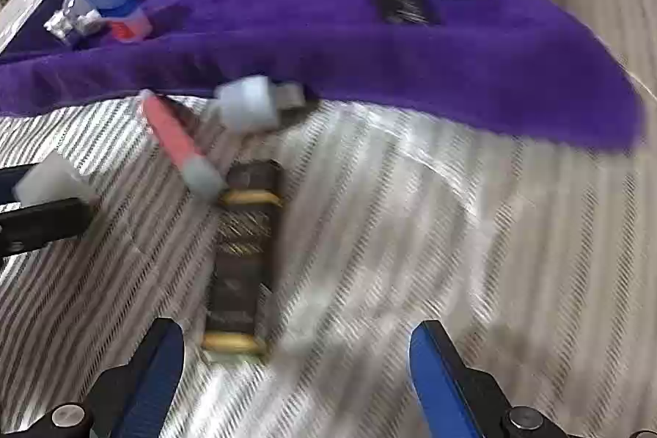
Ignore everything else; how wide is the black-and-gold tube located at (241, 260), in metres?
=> Approx. 0.022 m
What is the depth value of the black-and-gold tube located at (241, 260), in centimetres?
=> Approx. 15.6 cm
